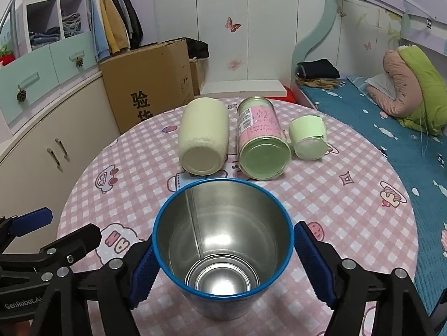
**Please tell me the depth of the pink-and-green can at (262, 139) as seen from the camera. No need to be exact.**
That's 9 inches.

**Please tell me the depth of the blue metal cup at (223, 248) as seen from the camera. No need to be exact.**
That's 6 inches.

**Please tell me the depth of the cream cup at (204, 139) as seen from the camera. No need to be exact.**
That's 9 inches.

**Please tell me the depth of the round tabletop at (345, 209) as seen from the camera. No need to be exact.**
That's 9 inches.

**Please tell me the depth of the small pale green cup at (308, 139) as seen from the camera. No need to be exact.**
That's 10 inches.

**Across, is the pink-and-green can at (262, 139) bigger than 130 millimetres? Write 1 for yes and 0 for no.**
0

